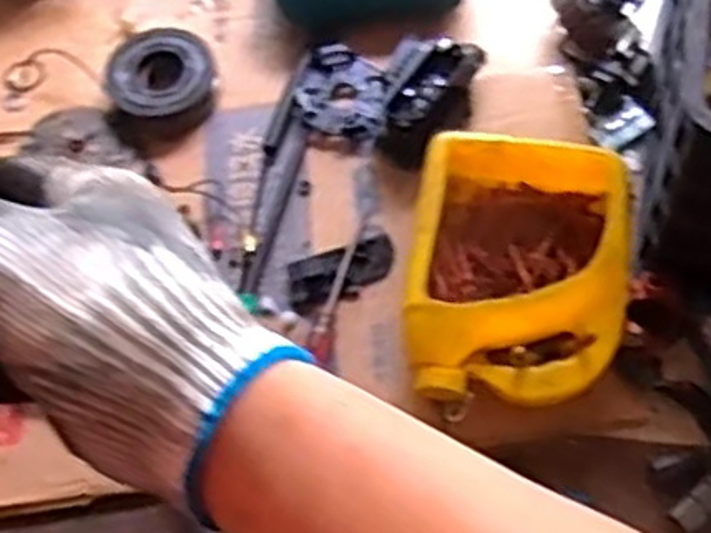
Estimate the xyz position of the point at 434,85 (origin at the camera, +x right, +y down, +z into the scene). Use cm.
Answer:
(7.4, -17.0, 91.8)

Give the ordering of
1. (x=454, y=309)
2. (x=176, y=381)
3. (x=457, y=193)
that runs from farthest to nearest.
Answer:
(x=457, y=193), (x=454, y=309), (x=176, y=381)

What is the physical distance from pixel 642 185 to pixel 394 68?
0.877 feet

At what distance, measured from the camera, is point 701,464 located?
0.785m

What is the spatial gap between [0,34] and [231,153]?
0.293 m

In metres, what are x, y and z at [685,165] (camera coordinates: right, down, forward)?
(0.246, -0.076, 0.712)

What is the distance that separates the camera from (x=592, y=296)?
0.782 metres

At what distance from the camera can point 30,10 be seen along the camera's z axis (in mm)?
1096

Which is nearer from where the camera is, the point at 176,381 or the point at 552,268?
the point at 176,381

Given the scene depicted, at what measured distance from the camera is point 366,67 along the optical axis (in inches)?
39.40

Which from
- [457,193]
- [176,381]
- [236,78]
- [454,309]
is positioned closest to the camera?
[176,381]

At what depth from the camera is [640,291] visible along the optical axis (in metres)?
0.839

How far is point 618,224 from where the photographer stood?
2.625ft

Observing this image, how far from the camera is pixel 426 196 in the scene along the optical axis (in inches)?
32.73

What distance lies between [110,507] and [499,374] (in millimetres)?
331

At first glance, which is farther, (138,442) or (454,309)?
(454,309)

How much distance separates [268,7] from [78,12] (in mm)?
204

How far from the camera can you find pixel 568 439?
0.835 metres

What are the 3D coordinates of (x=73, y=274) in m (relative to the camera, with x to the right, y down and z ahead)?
(-0.077, 0.002, 0.289)

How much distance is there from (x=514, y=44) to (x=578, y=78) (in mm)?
103

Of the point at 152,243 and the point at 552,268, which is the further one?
the point at 552,268

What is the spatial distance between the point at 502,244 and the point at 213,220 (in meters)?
0.274

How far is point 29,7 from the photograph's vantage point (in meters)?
1.104
